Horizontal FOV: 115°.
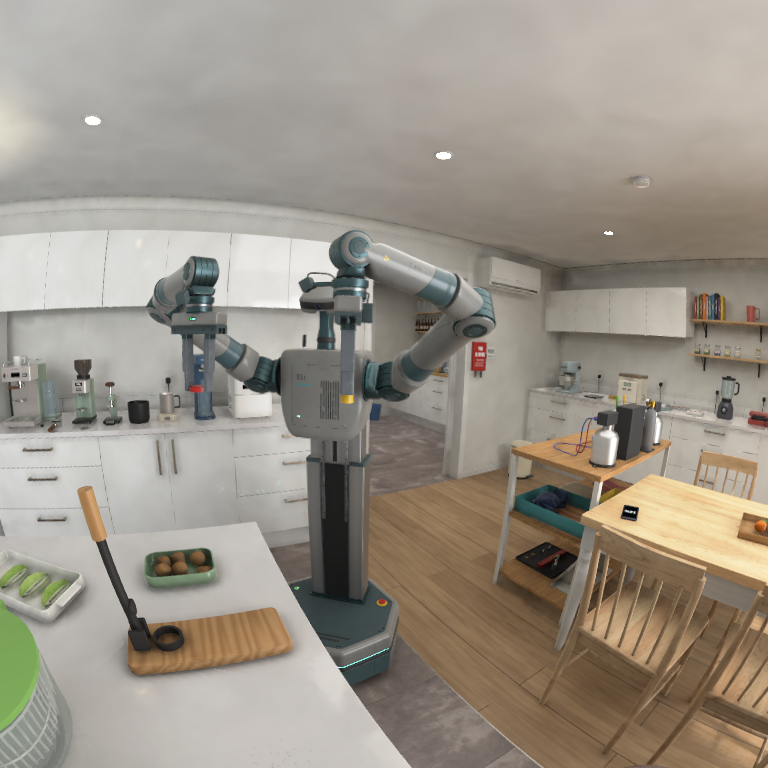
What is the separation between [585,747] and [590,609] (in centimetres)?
94.3

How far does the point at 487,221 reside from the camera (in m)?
2.843

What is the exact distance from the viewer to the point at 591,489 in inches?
83.88

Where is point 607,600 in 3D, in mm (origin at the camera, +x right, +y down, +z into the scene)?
(872, 844, 1155)

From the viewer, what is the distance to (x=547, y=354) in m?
4.380

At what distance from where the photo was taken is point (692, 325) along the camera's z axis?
9.512 ft

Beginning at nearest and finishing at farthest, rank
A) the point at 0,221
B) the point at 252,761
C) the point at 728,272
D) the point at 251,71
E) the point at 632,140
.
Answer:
the point at 252,761 < the point at 251,71 < the point at 632,140 < the point at 0,221 < the point at 728,272

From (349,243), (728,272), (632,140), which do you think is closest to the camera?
(349,243)

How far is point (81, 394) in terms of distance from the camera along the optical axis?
5.820 feet

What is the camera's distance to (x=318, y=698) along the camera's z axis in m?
0.418

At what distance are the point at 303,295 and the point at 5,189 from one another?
236.1cm

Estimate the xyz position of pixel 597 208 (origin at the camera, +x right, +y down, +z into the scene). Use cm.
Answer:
(148.1, -121.8, 218.9)

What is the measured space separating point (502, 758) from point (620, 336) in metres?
4.106

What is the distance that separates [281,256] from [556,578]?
2548mm

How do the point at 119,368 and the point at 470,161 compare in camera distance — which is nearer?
the point at 470,161

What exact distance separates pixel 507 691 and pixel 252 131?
2753 millimetres

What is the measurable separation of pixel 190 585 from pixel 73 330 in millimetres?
2325

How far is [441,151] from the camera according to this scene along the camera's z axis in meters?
1.712

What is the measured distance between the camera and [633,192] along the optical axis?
179.8 cm

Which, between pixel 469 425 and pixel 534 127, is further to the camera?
pixel 469 425

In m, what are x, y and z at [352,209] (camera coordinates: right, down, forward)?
(-0.241, -1.335, 2.727)

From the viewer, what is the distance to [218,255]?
215.3 cm

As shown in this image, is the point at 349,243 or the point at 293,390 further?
the point at 293,390
